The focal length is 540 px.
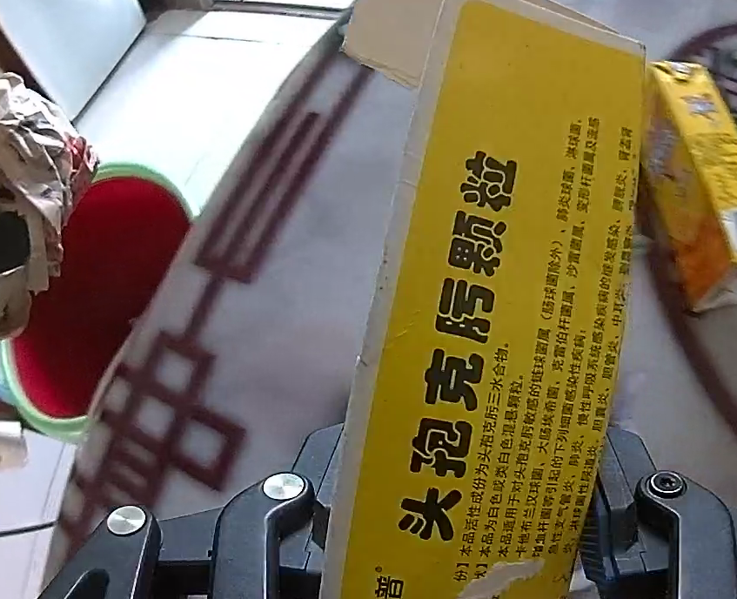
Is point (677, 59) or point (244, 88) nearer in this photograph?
point (677, 59)

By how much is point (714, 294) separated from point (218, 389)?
26.1 centimetres

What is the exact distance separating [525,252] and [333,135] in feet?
0.899

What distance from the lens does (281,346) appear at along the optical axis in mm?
279

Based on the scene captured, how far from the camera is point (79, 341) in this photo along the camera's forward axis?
1.755ft

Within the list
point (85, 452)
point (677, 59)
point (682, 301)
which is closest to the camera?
point (682, 301)

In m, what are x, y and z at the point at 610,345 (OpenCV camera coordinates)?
(0.038, 0.008, 0.078)

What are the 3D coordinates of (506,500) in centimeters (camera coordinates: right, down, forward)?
(2.0, 3.2, 7.7)

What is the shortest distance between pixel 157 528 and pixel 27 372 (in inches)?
17.72

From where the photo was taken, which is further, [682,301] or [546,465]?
[682,301]

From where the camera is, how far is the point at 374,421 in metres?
0.076

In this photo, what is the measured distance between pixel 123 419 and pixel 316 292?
0.135 meters

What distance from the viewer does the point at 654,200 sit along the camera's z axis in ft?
0.899

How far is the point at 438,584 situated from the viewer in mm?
77

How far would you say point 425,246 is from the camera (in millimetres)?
75

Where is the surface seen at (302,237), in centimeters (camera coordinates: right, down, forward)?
(-3.8, -3.5, 30.3)

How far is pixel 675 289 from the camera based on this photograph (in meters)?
0.254

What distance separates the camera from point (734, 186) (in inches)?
8.13

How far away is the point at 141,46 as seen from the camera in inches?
63.58

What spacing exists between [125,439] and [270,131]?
0.213 meters

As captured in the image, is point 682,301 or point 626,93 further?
point 682,301

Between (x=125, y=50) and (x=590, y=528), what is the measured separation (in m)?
1.987

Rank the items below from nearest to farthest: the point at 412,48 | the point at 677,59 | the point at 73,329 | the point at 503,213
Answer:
1. the point at 503,213
2. the point at 412,48
3. the point at 677,59
4. the point at 73,329
